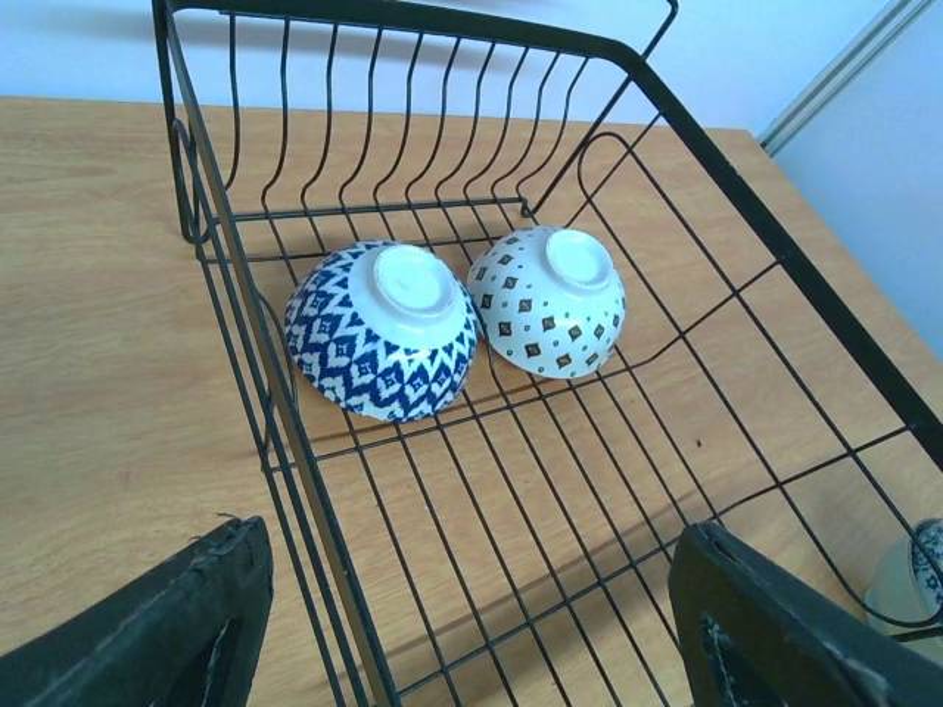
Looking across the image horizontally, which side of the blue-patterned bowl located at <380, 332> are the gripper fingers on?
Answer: right
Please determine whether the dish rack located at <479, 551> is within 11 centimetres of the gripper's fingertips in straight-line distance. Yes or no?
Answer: No
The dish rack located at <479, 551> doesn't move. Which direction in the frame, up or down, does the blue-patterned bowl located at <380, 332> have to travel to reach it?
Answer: down
